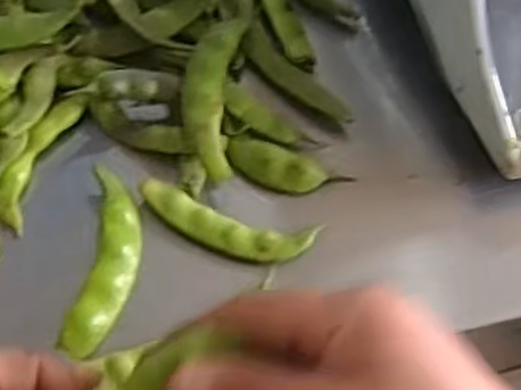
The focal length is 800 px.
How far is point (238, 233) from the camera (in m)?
0.391
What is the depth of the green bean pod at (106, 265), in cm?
38.2
